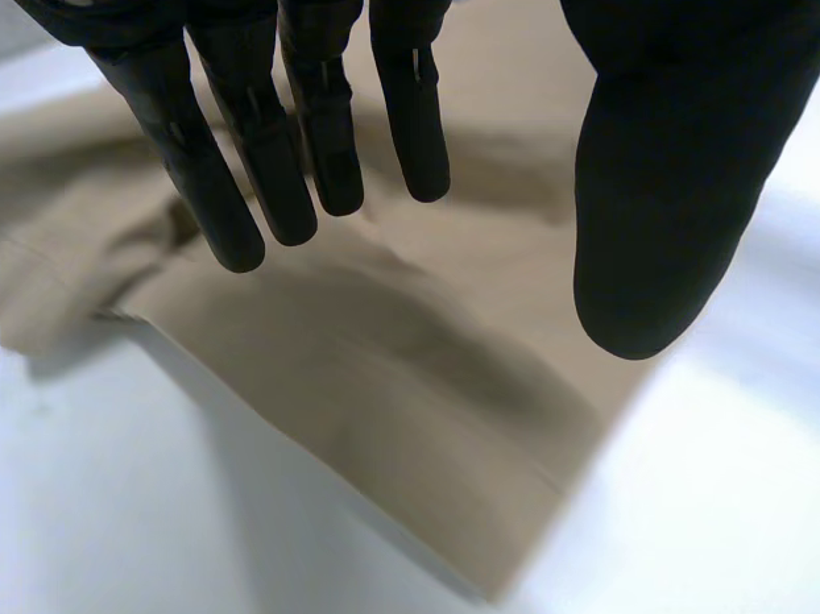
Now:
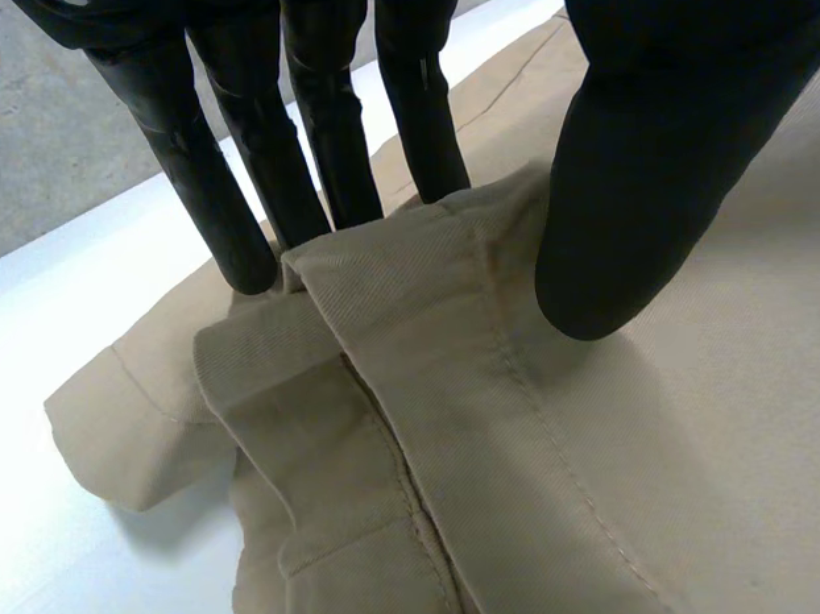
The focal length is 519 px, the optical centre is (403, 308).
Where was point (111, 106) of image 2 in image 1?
out of view
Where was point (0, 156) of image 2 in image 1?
out of view
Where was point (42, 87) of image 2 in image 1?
out of view
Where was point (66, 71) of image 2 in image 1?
out of view
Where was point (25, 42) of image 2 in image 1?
out of view
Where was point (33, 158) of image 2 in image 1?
out of view
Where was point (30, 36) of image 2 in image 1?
out of view
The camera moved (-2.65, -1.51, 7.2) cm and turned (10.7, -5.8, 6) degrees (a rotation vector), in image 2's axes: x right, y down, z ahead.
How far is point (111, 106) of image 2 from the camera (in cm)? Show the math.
Match in image 1: out of view, so can't triangulate
Depth by eye ≈ 59.1 cm
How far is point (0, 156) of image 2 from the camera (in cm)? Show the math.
Match in image 1: out of view, so can't triangulate
Depth by eye ≈ 54.9 cm
